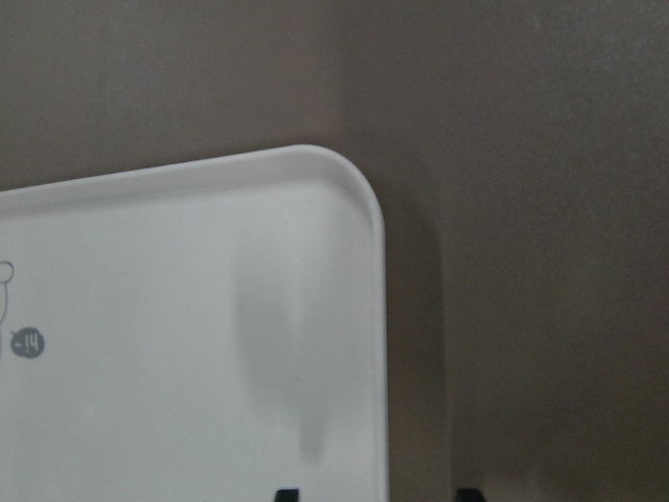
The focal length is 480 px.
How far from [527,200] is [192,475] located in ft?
0.565

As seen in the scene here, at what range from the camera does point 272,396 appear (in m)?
0.192

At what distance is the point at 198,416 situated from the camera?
206 millimetres

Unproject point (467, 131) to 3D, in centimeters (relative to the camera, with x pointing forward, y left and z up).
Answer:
(17.0, -4.6, 4.2)

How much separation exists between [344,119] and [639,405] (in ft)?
0.454

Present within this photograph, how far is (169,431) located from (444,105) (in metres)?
0.177

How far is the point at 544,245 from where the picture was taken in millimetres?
156

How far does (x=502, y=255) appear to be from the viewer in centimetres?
16.2

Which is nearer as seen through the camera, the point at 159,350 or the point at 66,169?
the point at 159,350

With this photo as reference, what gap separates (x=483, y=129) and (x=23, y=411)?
0.868 feet

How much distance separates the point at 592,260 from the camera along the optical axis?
15.0 centimetres

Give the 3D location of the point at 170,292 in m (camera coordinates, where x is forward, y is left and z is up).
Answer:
(0.219, 0.075, -0.019)

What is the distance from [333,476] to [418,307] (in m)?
0.070

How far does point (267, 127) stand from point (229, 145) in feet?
0.067

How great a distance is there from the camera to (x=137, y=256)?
0.230 meters

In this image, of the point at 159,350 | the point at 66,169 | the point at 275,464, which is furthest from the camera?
the point at 66,169

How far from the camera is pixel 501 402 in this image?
158mm

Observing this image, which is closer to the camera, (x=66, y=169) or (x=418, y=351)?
(x=418, y=351)

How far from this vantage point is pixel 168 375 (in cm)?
21.4

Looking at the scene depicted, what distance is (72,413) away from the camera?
23.8 centimetres

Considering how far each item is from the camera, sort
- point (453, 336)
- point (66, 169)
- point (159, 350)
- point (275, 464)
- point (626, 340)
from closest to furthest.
point (626, 340) → point (453, 336) → point (275, 464) → point (159, 350) → point (66, 169)

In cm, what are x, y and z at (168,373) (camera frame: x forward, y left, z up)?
(21.5, 7.4, -5.5)

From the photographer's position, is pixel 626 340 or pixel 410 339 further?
pixel 410 339
